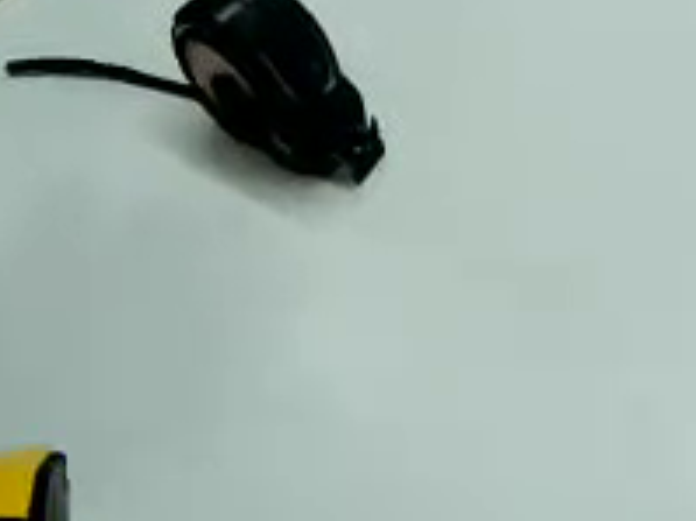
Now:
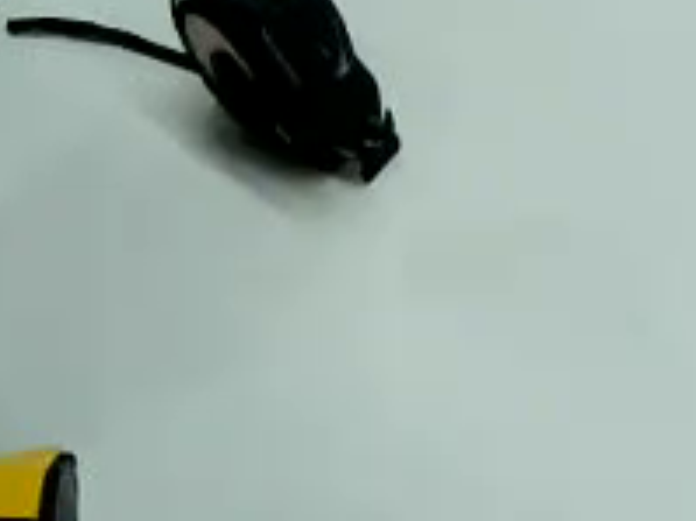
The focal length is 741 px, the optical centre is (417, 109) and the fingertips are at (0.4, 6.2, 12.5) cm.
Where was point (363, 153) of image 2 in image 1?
[353, 158]
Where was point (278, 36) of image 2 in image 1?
[274, 57]
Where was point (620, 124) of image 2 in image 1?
[585, 124]
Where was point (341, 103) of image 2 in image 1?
[330, 114]
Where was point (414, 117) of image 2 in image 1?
[398, 129]
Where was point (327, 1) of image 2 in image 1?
[314, 24]
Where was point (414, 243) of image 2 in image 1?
[407, 251]
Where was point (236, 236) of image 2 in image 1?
[237, 252]
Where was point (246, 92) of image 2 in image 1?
[246, 109]
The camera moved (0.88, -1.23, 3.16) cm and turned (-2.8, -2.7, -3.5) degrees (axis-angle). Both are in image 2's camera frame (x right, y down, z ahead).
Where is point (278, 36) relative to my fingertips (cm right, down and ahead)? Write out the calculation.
Match in image 1: (274, 57)
Lens distortion: small
With the camera's turn undone = (274, 57) rotated by (2.8, 2.7, 3.5) degrees = (314, 13)
Shift in x = 314 - 278 = 36 px
Pixels from centre = 314 - 417 = -103 px
Depth = (focal length * move right - pixels from centre * move ahead) / shift = (741 * 0.88 - (-103) * 3.16) / 36 = (652.08 - (-325.48)) / 36 = 977.56 / 36 = 27.2 cm
Right of the camera = (x - centre x) * depth / focal length = (278 - 417) * 27.2 / 741 = -5.1 cm
Down from the camera = (y - centre y) * depth / focal length = (36 - 109) * 27.2 / 741 = -2.7 cm
From the fingertips = (right, down, depth) - fingertips = (-5.1, -2.7, 27.2) - (0.4, 6.2, 12.5) = (-5.5, -8.9, 14.7) cm
If I closed now, would that point be between the fingertips? no
